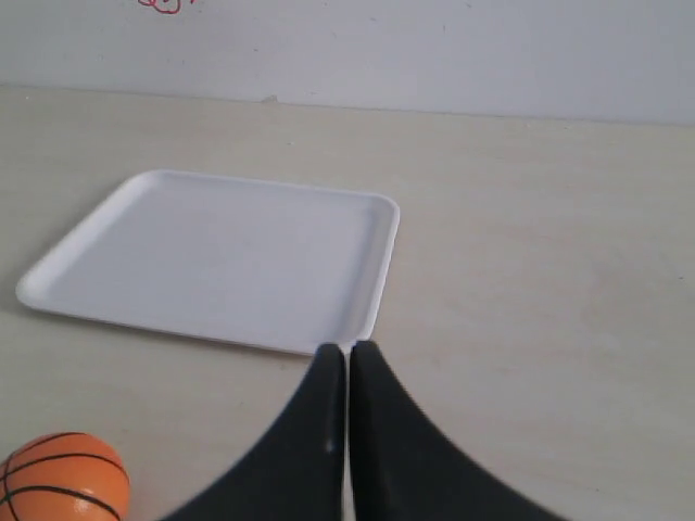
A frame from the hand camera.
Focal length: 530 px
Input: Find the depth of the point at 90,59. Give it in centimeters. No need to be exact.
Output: 69 cm
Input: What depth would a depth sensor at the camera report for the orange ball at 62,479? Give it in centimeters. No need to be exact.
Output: 23 cm
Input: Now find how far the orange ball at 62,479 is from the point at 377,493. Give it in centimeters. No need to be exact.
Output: 22 cm
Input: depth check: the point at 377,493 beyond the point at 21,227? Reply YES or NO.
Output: NO
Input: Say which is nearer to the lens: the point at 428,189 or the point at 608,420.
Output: the point at 608,420
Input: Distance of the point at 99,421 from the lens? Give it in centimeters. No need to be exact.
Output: 31 cm
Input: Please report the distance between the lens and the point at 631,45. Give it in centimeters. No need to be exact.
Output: 57 cm
